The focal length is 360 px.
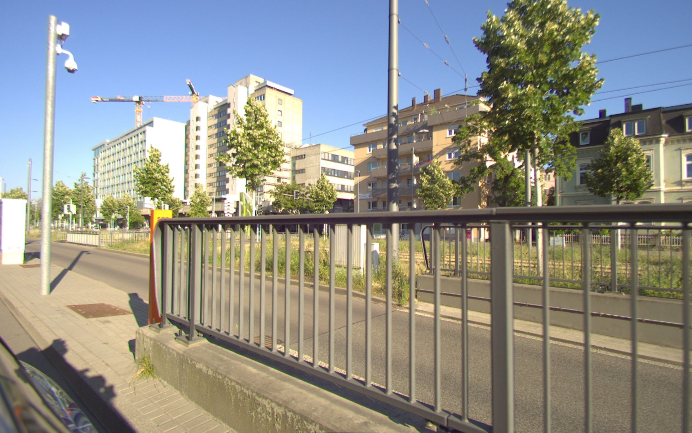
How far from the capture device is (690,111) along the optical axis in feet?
98.5

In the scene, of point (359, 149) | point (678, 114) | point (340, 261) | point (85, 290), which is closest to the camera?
point (85, 290)

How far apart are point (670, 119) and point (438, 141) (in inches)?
828

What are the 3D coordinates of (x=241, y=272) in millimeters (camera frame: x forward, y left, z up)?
(10517, 2896, -1622)

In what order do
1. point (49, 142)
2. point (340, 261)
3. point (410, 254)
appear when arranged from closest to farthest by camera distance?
point (49, 142), point (340, 261), point (410, 254)

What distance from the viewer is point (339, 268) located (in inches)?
370

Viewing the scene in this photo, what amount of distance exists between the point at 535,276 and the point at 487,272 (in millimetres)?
784

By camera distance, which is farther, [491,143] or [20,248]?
[491,143]

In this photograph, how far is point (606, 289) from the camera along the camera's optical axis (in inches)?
222

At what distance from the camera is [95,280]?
32.2 feet

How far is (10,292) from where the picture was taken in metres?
6.96

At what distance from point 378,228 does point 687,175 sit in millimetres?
32580

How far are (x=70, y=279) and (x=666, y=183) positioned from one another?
136 ft

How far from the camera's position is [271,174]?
1457 centimetres

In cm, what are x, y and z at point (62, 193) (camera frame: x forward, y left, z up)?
(4086, 3164, 235)

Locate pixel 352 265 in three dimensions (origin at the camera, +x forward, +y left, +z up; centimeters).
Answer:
(903, -29, -121)

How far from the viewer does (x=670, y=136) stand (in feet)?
101

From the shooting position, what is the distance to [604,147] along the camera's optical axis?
59.2 ft

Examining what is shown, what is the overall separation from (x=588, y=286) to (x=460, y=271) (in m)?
2.30

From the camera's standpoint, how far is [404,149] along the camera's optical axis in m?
47.0

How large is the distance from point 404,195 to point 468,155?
417 inches

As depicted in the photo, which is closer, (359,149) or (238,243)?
(238,243)
